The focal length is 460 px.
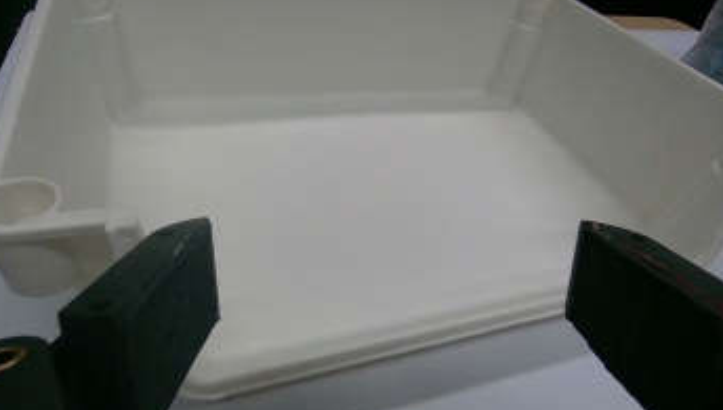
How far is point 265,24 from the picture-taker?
266mm

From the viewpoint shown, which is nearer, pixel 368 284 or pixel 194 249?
pixel 194 249

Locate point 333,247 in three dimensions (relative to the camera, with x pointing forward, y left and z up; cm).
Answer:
(21.4, 1.3, -2.0)

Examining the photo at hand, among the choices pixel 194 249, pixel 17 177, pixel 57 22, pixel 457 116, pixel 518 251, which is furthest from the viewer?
pixel 457 116

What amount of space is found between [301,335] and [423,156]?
5.70 inches

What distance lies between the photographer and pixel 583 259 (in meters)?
0.10

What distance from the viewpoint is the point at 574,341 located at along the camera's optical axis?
197mm

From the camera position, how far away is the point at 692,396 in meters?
0.07

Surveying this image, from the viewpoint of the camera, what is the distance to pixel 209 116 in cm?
27.3

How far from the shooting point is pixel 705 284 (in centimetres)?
7.3

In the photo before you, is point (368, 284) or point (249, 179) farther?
point (249, 179)

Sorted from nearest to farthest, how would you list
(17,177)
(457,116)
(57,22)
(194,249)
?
(194,249) → (17,177) → (57,22) → (457,116)

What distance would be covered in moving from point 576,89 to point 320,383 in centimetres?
24.5

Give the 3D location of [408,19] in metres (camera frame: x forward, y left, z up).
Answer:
(0.297, -0.030, 0.119)

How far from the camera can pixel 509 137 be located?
31.3 cm

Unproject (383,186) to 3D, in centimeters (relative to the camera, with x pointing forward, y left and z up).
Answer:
(25.4, -1.2, 1.0)

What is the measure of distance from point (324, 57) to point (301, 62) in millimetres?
15

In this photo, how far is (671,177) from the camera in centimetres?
24.4

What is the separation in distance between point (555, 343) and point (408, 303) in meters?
0.07

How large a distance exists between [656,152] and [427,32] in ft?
0.51

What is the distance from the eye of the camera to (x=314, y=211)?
0.755 ft

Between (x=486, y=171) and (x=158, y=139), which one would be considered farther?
(x=486, y=171)

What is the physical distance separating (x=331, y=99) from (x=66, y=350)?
0.857ft
